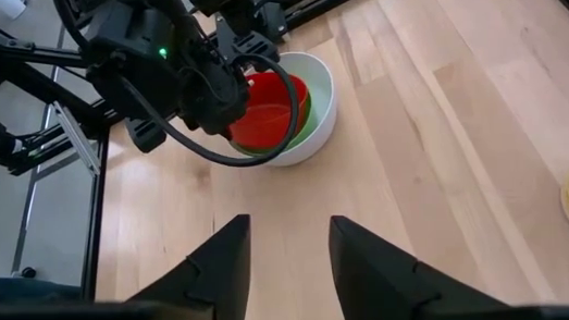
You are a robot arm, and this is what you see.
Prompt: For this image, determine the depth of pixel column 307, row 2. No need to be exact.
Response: Looks like 59 cm.

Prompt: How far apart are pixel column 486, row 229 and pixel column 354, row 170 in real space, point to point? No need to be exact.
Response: Roughly 15 cm in a straight line.

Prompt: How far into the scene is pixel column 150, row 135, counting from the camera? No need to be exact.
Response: The camera is 35 cm from pixel column 150, row 135.

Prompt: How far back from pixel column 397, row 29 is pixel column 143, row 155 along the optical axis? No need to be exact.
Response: The gap is 12 cm.

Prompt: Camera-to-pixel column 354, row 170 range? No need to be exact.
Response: Somewhere near 44 cm.

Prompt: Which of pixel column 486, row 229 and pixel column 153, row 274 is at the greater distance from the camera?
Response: Looks like pixel column 153, row 274.

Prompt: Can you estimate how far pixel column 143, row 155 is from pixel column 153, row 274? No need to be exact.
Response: Around 23 cm, point to point.

